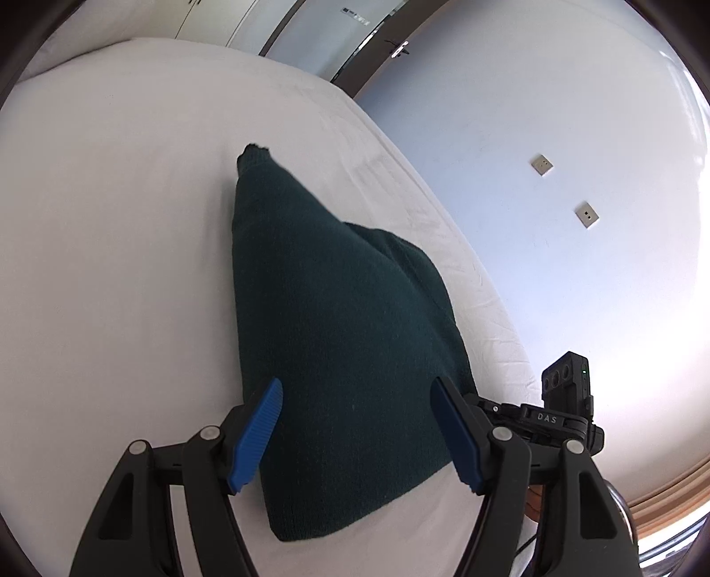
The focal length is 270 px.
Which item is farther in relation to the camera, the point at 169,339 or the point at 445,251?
the point at 445,251

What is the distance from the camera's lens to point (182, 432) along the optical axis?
0.13 m

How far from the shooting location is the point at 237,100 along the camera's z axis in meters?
0.38

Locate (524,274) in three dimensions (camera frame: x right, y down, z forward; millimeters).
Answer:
(784, -157, 1083)

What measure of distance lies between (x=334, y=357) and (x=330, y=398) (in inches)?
1.05

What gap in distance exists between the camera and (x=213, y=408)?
147 millimetres

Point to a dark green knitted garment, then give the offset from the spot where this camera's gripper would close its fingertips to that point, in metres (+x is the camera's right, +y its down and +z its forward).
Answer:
(337, 333), offset (-0.012, -0.019, 0.049)

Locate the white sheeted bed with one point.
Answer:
(110,221)

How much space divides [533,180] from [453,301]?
3.600 ft

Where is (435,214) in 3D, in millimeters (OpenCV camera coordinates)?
(167, -197, 526)

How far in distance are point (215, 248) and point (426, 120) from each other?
5.610ft

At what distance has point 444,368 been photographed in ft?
0.83

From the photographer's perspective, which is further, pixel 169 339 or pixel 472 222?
pixel 472 222

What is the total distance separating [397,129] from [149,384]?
191.6 centimetres

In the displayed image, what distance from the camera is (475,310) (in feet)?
1.33

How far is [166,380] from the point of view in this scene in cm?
13.7

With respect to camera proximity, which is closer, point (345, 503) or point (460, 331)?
point (345, 503)

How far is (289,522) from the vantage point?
117 millimetres

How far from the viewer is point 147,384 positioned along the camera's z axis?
127 millimetres
